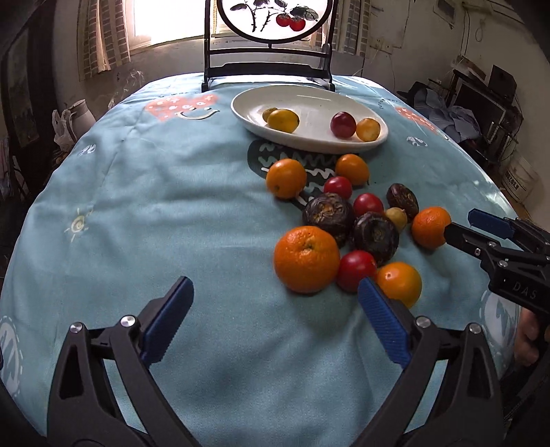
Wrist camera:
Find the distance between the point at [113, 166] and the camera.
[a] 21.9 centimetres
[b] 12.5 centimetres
a
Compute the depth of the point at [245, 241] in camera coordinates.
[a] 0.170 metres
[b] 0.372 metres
a
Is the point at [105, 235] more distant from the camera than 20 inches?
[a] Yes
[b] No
b
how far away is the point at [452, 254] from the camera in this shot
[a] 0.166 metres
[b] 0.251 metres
a
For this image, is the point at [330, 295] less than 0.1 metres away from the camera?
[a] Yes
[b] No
b
